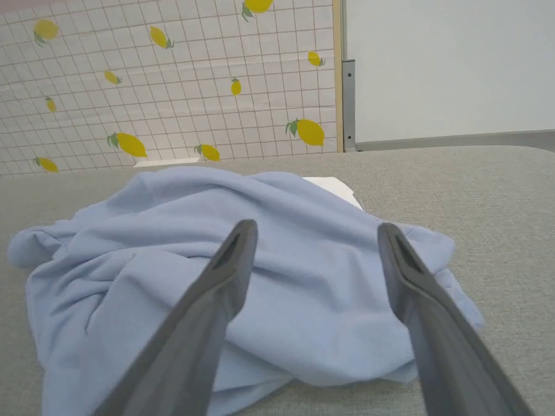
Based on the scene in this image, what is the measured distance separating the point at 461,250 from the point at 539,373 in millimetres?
106

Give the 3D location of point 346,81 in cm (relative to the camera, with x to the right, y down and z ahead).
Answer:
(22.6, -41.2, 96.5)

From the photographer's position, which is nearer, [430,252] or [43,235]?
[430,252]

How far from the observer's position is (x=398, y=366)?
15.1cm

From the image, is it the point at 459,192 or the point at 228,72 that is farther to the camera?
the point at 228,72

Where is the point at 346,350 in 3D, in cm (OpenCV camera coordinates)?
(3.7, 7.6, 16.1)

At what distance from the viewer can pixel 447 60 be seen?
3.050 feet

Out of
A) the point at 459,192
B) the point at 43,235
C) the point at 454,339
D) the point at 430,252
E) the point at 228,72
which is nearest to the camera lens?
the point at 454,339

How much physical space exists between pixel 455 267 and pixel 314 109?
0.737m

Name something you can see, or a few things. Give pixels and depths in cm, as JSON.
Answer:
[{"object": "plain white board", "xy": [497, 56], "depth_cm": 90.4}]

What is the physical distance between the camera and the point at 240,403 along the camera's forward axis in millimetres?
182

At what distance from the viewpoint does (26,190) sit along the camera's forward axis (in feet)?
1.585

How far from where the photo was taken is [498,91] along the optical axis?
3.169ft

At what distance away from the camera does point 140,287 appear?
17.4 centimetres

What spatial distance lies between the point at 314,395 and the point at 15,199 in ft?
1.622

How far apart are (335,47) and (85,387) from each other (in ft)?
2.801

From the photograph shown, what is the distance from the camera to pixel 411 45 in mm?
919

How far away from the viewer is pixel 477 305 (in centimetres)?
21.1
